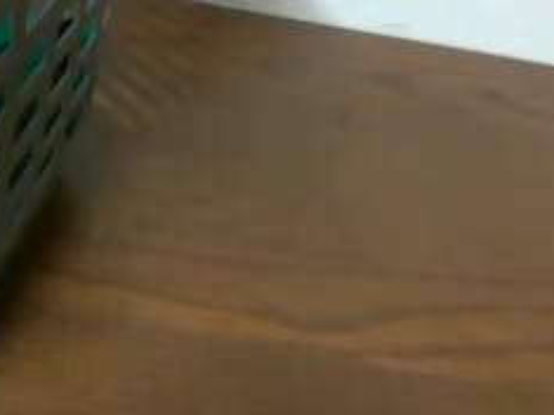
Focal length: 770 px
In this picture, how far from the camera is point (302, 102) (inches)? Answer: Point (302, 102) sits about 19.9 inches away.
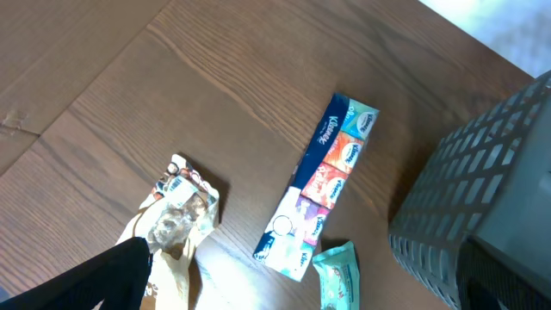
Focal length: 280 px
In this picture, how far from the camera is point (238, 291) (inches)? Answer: Point (238, 291) sits about 16.8 inches away.
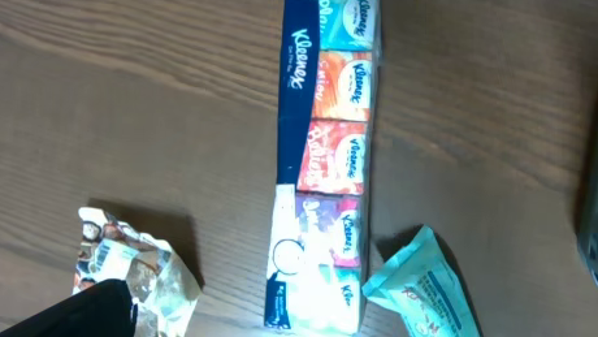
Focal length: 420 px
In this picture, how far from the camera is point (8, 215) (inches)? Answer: Point (8, 215) sits about 16.7 inches away.
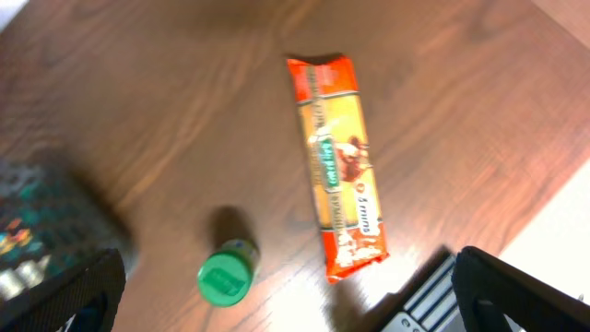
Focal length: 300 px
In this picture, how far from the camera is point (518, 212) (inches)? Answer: Point (518, 212) sits about 16.6 inches away.
